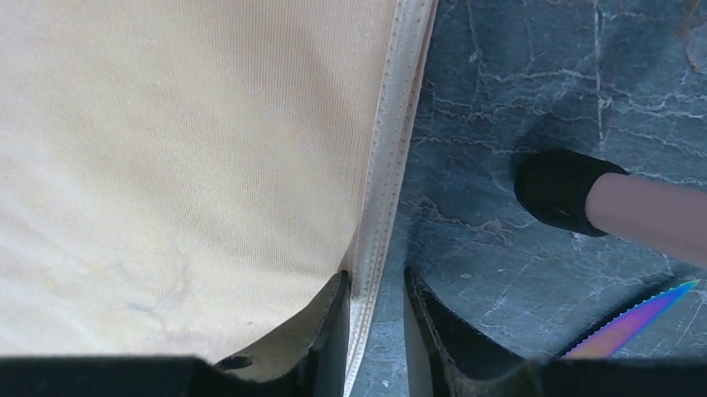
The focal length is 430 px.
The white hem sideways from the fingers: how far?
Maybe 3 mm right.
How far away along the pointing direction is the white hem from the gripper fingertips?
9 mm.
